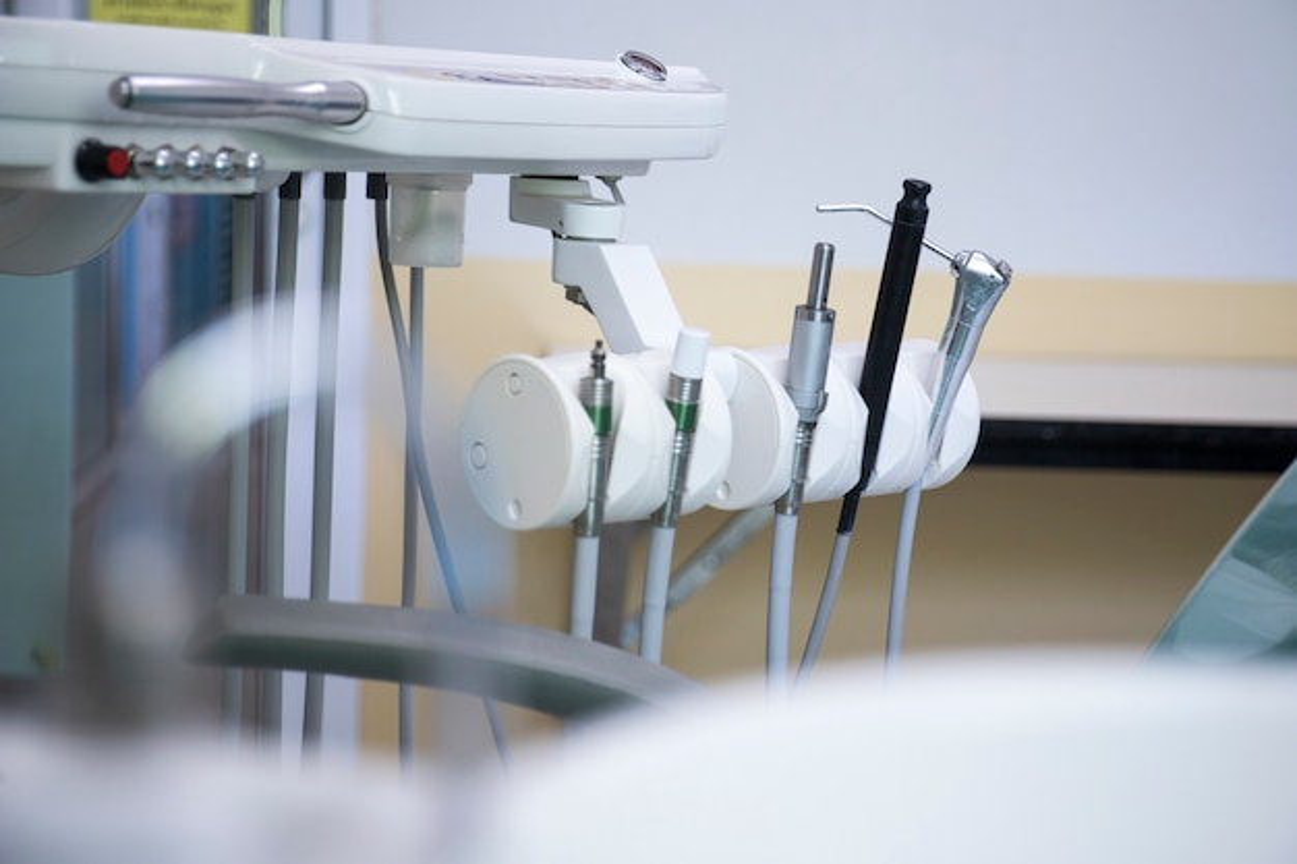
Q1. which is deeper the dental handpiece located at (945, 392) or the row of buttons located at (164, 162)
1) the row of buttons 2) the dental handpiece
A1. 2

Q2. which is deeper the white hose located at (902, 574) or point (456, 100)
1) the white hose located at (902, 574) 2) point (456, 100)
A2. 1

Q3. which is deeper point (1148, 703) or point (724, 467)
1) point (724, 467) 2) point (1148, 703)
A3. 1

Q4. Find the distance between the white plastic housing located at (726, 440) and the camera.
1) 47.5 in 2) 75.1 in 3) 30.0 in 4) 118.9 in
A4. 1

Q5. How far is point (175, 141) from where the picture was taken?
1) 61.1 in 2) 88.1 in 3) 42.3 in 4) 127.2 in
A5. 3

Q6. how far is the dental handpiece located at (945, 392) from the white hose located at (902, 574) in real life
1) 4.5 in 2) 8.0 in 3) 2.6 in
A6. 1

Q7. how far the row of buttons located at (164, 162) from point (456, 100)
1) 11.2 in 2) 21.8 in 3) 42.1 in 4) 5.8 in
A7. 4

